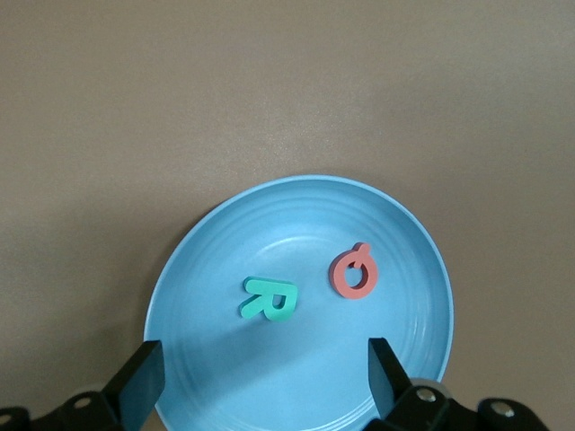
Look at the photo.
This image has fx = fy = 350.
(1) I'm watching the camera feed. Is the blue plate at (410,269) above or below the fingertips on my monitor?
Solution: above
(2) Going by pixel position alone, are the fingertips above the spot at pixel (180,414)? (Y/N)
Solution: Y
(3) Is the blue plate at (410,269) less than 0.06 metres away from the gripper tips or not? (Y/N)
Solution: N
